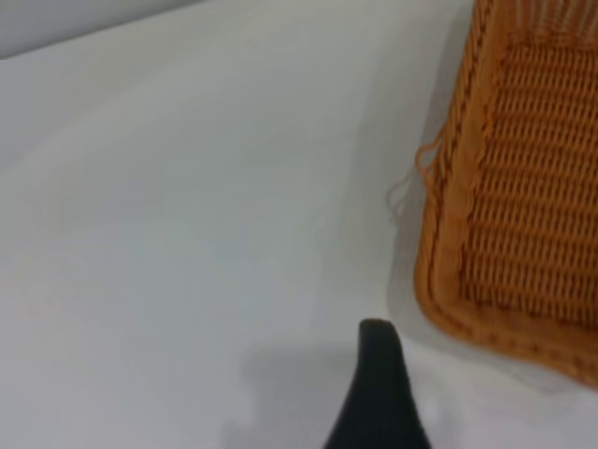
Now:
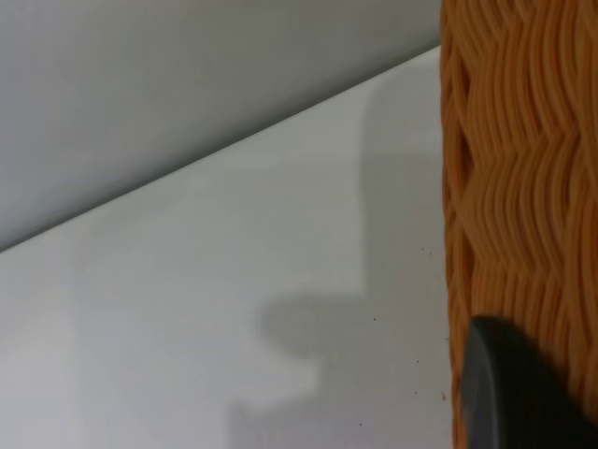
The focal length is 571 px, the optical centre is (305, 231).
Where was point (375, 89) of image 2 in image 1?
out of view
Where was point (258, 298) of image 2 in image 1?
[332, 62]
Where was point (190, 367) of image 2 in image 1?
[282, 97]
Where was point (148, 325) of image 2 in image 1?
[257, 70]
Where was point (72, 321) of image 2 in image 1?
[208, 62]
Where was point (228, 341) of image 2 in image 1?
[309, 86]
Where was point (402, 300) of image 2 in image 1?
[426, 73]
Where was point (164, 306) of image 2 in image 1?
[269, 60]
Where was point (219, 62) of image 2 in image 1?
out of view
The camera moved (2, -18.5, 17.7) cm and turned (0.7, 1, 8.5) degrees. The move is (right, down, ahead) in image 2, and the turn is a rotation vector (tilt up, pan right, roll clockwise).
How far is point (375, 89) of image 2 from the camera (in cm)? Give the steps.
In image 1: out of view, so can't triangulate
Depth ≈ 36.7 cm
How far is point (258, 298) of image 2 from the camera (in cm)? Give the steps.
In image 1: (332, 62)
Lens distortion: small
Without the rotation = (332, 62) rotated by (-0.7, -1, -8.5) degrees = (297, 68)
Shift in y = 68 − 298 = -230 px
Pixels from centre = 68 − 231 = -163 px
Depth = (focal length × move down − pixels from centre × move ahead) / shift = (571 × (-18.5) − (-163) × 17.7) / (-230) = (-10563.5 − (-2885.1)) / (-230) = -7678.4 / (-230) = 33.4 cm
